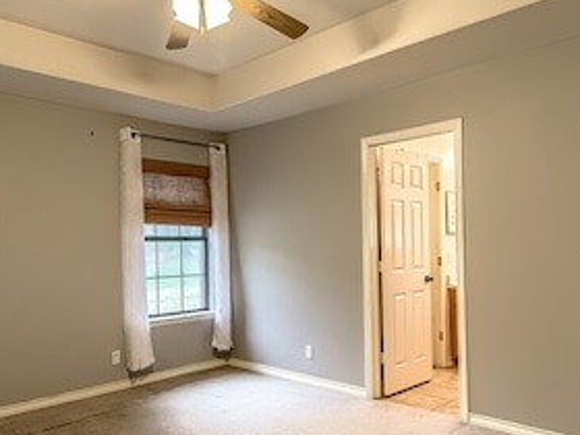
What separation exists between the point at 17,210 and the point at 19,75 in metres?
1.06

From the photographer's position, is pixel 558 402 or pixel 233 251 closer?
pixel 558 402

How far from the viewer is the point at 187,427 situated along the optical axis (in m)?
3.71

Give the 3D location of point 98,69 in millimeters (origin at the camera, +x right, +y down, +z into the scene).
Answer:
(-1459, -1100, 4099)

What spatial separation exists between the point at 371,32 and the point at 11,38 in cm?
240

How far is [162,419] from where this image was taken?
3.90m

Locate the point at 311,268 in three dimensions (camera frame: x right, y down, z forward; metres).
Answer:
(0.18, 0.48, 4.91)

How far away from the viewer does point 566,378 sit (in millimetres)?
3398

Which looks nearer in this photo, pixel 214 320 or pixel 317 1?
pixel 317 1

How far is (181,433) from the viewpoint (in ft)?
11.8

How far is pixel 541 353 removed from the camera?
3.51 m

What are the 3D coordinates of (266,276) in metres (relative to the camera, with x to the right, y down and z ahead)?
(-0.25, 0.60, 5.30)

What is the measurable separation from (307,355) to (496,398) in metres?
1.75

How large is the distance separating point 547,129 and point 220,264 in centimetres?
321

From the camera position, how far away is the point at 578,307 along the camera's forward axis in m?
3.37

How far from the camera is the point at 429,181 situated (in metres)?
5.42

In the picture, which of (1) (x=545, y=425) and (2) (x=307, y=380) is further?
(2) (x=307, y=380)

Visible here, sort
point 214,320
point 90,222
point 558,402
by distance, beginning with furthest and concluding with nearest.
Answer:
point 214,320 → point 90,222 → point 558,402

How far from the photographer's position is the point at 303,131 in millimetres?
5032

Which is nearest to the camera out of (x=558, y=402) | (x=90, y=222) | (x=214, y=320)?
(x=558, y=402)

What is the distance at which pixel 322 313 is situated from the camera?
481cm

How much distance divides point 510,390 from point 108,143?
149 inches

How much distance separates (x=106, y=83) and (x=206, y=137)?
158 cm
